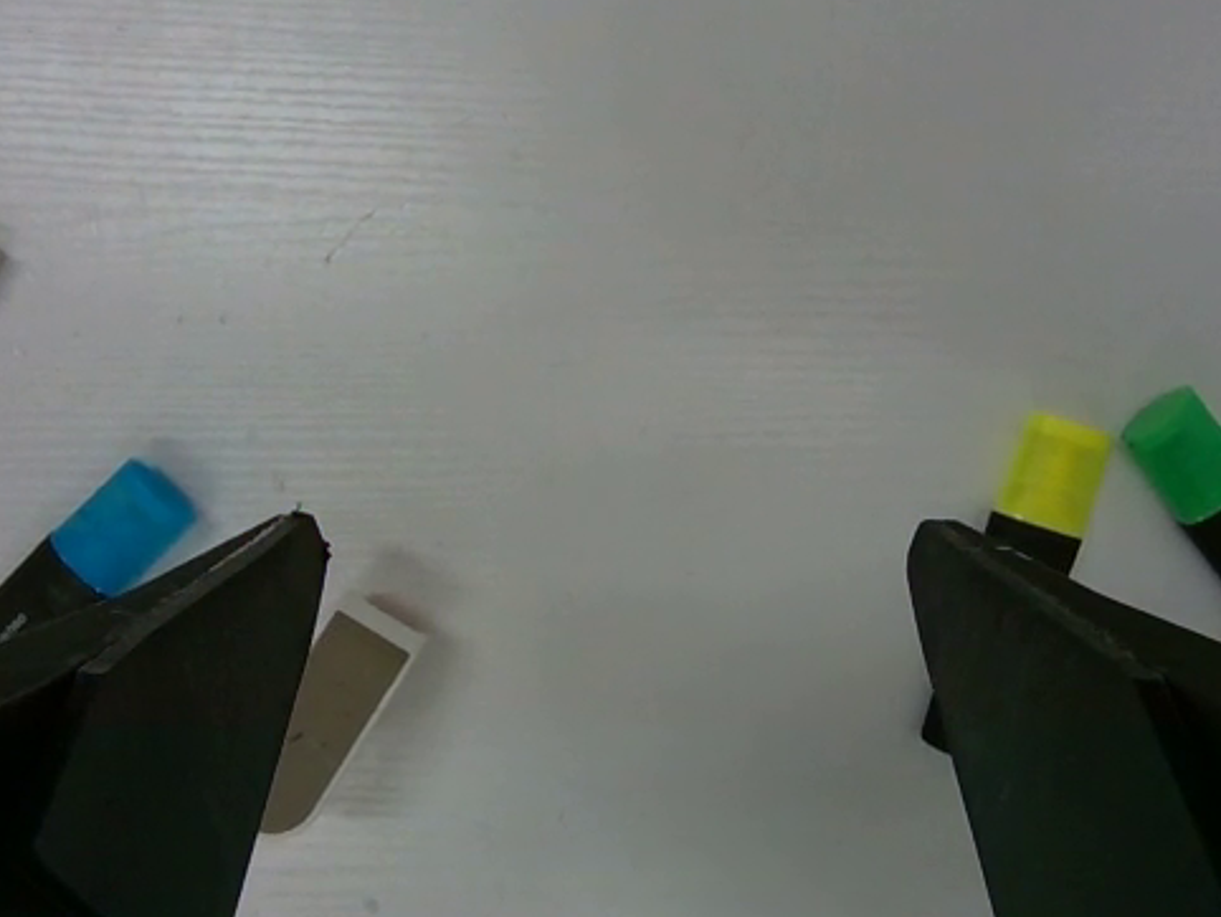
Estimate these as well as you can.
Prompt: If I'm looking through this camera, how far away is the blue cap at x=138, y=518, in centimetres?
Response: 28.0 centimetres.

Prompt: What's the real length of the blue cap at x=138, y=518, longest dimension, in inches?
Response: 1.4 inches.

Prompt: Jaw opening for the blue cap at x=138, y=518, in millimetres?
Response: 26 millimetres.

